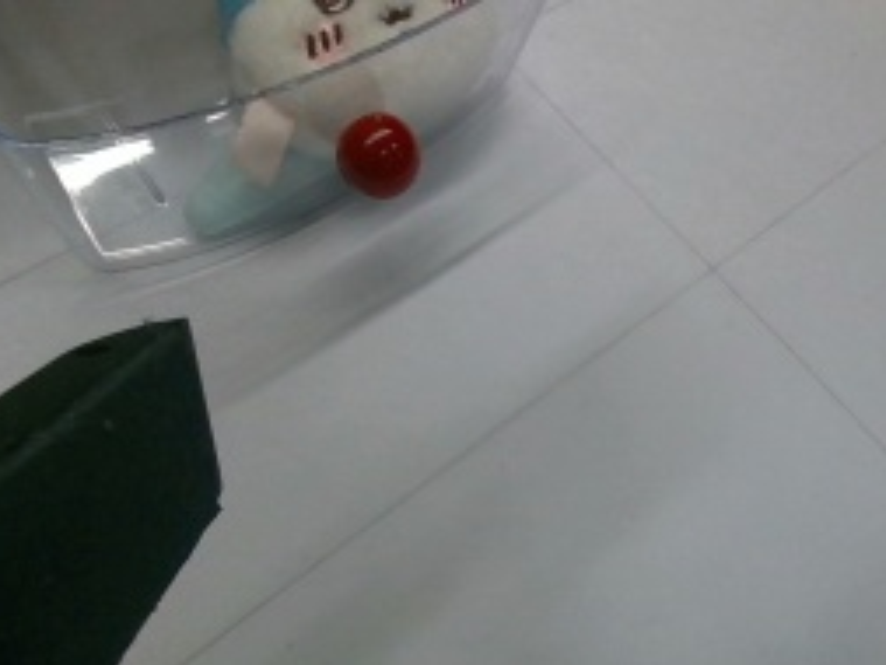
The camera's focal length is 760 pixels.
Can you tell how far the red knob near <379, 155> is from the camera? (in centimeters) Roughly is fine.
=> 15
